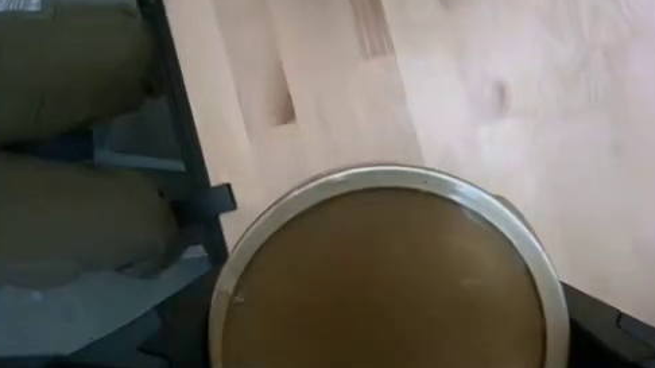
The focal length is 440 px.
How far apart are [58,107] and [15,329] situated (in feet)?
2.79

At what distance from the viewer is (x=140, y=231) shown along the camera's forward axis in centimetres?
72.3

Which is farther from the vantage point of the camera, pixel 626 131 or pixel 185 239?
pixel 185 239

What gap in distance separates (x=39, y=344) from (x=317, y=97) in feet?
4.19

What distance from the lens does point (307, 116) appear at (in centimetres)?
37.7

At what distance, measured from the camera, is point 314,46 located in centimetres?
37.3

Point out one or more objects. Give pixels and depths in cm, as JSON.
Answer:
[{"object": "lid", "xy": [223, 355], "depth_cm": 7.5}, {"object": "round tan-topped jar", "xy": [386, 309], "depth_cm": 7.3}]

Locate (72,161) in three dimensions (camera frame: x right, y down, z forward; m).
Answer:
(-0.471, -0.042, 0.810)

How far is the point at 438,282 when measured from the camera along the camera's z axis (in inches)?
2.85

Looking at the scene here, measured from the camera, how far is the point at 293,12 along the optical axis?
1.232 feet

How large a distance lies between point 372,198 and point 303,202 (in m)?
0.01

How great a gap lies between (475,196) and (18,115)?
846 mm

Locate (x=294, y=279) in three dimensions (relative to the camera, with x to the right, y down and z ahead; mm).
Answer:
(-6, 17, 75)

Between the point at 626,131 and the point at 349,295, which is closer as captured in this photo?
the point at 349,295

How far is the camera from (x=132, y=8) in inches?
30.26

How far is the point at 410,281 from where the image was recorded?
0.07 m

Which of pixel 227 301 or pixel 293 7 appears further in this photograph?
pixel 293 7

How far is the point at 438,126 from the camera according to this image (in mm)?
358
